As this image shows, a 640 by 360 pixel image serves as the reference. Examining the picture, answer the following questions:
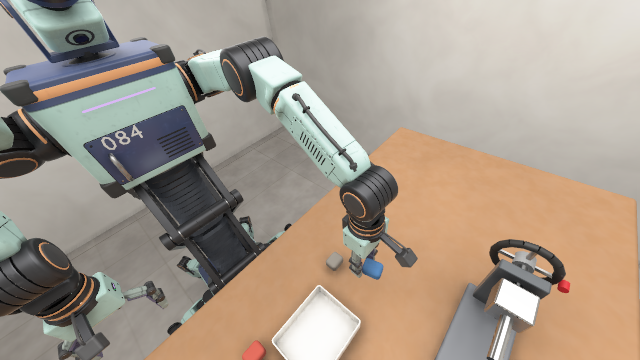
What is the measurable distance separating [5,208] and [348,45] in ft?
8.124

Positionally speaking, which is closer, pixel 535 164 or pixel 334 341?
pixel 334 341

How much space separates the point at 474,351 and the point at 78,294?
70.6 centimetres

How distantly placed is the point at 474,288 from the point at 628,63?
1.245 m

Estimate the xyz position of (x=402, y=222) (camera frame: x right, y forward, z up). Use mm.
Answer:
(262, 743, -135)

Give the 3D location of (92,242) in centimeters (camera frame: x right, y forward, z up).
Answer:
(-176.3, 181.2, -48.4)

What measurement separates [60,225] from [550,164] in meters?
3.210

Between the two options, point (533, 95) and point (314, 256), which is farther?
point (533, 95)

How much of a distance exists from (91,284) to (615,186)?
6.814 ft

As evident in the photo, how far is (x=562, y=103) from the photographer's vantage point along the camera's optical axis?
1174 mm

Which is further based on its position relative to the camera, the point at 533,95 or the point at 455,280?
the point at 533,95

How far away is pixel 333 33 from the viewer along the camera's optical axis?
181.0 cm

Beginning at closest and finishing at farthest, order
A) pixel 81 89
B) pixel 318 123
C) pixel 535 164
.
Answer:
pixel 318 123, pixel 81 89, pixel 535 164

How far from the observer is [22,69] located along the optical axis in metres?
0.495

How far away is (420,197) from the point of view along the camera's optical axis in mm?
810

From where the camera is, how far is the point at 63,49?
17.53 inches

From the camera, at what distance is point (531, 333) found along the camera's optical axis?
19.96 inches

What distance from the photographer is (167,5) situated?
160.3 centimetres

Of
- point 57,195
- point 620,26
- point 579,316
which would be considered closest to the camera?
point 579,316

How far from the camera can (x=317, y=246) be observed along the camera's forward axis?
70.8 cm

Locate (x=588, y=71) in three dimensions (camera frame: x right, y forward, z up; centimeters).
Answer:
(121.5, 105.8, 49.1)

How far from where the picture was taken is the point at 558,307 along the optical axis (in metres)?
0.537

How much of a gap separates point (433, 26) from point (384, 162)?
0.987m
